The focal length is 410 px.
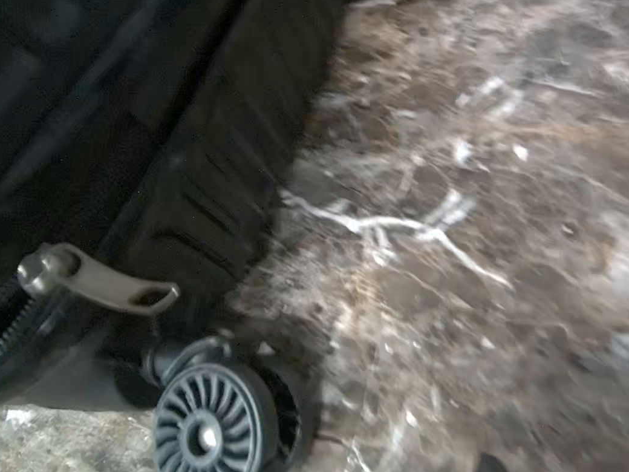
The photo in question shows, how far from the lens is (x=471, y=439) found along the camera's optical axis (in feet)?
0.51

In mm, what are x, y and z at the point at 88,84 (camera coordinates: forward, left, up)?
(149, 74, 47)

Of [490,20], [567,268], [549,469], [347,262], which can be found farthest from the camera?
[490,20]

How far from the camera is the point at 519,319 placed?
166mm

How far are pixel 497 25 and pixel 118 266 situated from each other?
246 millimetres

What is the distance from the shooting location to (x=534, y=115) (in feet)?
0.68

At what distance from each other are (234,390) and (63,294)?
6.1 centimetres

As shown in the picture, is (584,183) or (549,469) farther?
(584,183)

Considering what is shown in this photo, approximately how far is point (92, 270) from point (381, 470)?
129 mm

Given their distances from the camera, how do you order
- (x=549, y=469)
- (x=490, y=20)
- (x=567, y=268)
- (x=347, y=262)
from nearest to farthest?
(x=549, y=469)
(x=567, y=268)
(x=347, y=262)
(x=490, y=20)

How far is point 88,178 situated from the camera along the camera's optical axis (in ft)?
0.50

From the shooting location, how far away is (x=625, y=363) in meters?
0.14

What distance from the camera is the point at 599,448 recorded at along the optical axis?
0.14 metres

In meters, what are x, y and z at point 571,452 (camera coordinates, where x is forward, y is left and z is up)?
(0.138, -0.096, -0.076)

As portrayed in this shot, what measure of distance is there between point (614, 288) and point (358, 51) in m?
0.22

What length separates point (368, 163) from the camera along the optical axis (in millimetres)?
242

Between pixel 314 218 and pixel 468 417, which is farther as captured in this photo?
pixel 314 218

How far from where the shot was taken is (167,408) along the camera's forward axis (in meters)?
0.16

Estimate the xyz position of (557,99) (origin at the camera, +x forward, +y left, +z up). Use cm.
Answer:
(20.5, -13.2, 6.9)

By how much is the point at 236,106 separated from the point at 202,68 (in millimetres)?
26

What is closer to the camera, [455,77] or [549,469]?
[549,469]

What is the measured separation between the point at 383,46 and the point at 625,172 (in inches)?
6.88

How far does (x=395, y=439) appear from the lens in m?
0.17
